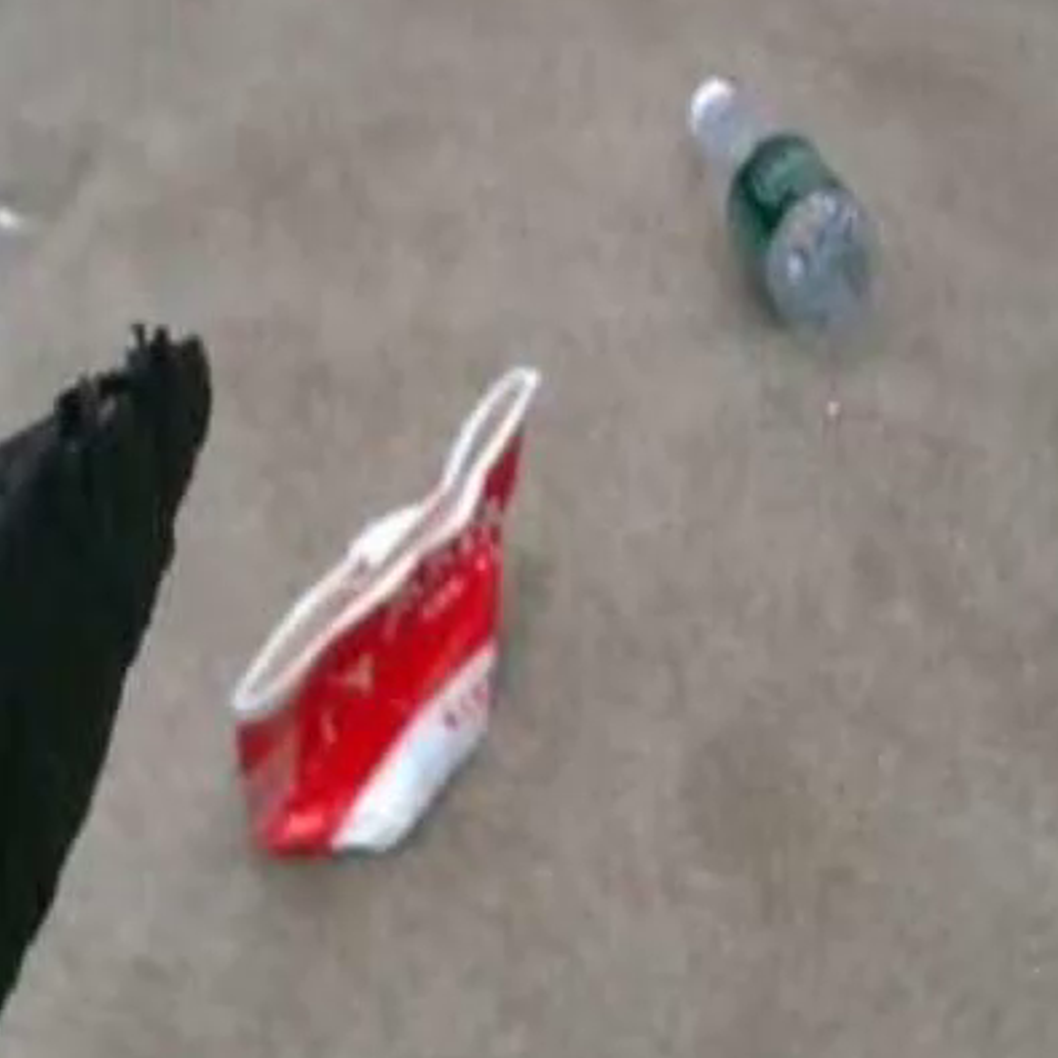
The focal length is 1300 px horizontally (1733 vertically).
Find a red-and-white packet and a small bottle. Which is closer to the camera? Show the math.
Red-and-white packet: pixel (360, 705), depth ≈ 48.9 cm
Small bottle: pixel (796, 223), depth ≈ 66.8 cm
Depths: 48.9 < 66.8
Closer to the camera: red-and-white packet
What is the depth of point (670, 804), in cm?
50.0
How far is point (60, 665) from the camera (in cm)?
9.3
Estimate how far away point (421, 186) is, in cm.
77.9
